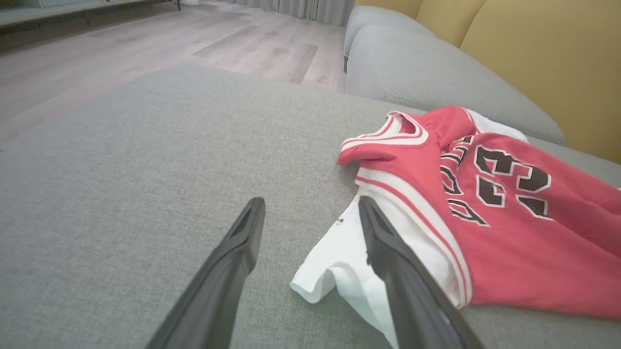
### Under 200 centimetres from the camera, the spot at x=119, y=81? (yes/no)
yes

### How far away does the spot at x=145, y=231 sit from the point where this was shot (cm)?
The z-distance from the camera to the spot at x=145, y=231 is 16.9 centimetres.

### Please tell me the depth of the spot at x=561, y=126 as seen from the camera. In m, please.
The spot at x=561, y=126 has a depth from the camera of 0.662 metres.

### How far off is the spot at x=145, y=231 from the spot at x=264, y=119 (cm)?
In the real scene, the spot at x=264, y=119 and the spot at x=145, y=231 are separated by 17.8 centimetres, point to point.

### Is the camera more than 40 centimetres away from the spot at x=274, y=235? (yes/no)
no

